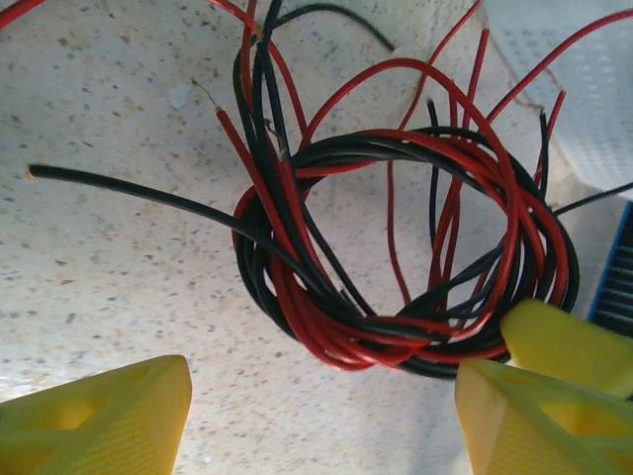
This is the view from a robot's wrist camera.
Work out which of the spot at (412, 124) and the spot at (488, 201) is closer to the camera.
spot at (412, 124)
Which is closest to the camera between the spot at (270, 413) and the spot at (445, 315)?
spot at (445, 315)
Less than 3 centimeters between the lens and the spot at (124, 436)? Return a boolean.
false
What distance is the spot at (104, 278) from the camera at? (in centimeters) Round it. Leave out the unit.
15
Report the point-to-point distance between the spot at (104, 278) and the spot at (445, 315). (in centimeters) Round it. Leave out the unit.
13
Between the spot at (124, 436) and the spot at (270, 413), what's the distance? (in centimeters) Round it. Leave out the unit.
16
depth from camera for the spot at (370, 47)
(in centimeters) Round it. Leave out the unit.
21
